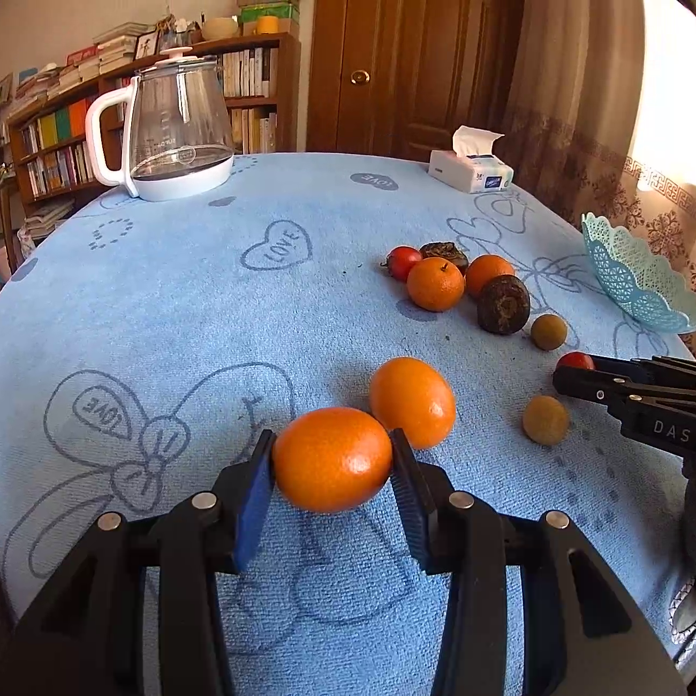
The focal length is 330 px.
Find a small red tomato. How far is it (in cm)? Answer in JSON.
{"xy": [402, 259], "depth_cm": 23.5}
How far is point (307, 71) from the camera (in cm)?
96.9
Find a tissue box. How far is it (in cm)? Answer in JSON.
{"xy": [476, 172], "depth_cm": 40.7}
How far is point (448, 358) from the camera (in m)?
0.19
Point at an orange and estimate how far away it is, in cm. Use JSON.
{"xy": [331, 455], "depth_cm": 9.8}
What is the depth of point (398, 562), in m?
0.11
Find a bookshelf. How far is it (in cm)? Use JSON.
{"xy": [283, 102], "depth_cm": 93.7}
